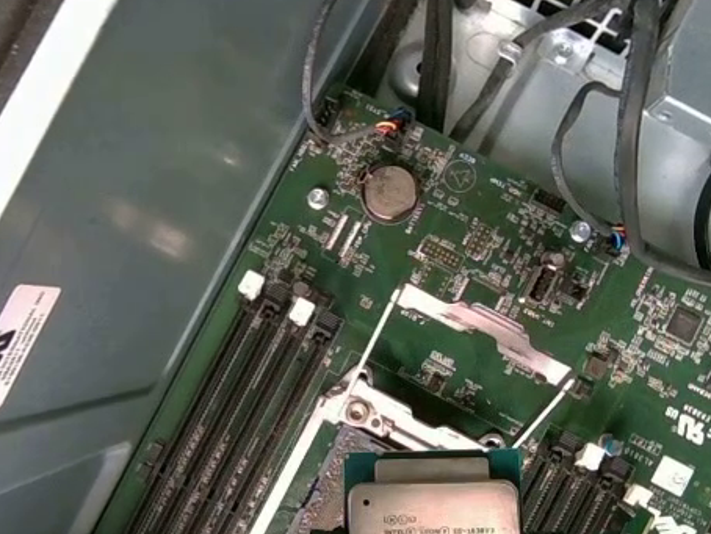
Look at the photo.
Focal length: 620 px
[request] Find the distance between the green circuit board at x=652, y=379 and the camera.
[reply] 22.5 centimetres
[request] Where along the depth axis is the cpu cover at x=469, y=324, counting from the camera?
[reply] 23.2 centimetres
[request] Find the distance between the point at x=696, y=55 and the camera.
[reply] 15.4 centimetres
[request] The point at x=556, y=101: more than 33 centimetres from the lens or not? (Y/N)
[reply] N
[request] which of the point at x=60, y=94 and the point at x=182, y=276 does the camera see from farther away
[reply] The point at x=182, y=276
[request] How far is the green circuit board at x=652, y=379 from the cpu cover at x=469, y=324?
[reply] 7.3 centimetres
[request] Can you tell how far the point at x=83, y=392 is from the camera?
[reply] 17.7 centimetres
